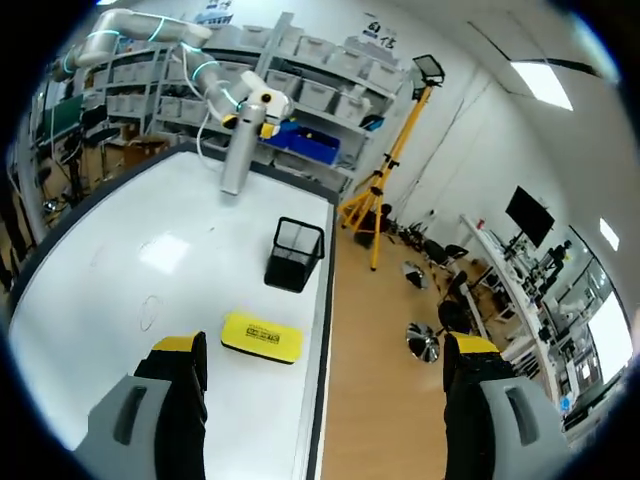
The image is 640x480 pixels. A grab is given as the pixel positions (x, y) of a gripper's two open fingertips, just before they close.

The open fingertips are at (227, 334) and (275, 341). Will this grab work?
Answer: No

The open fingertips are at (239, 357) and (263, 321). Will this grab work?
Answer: Yes

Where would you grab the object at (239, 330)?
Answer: [[259, 366], [274, 321]]

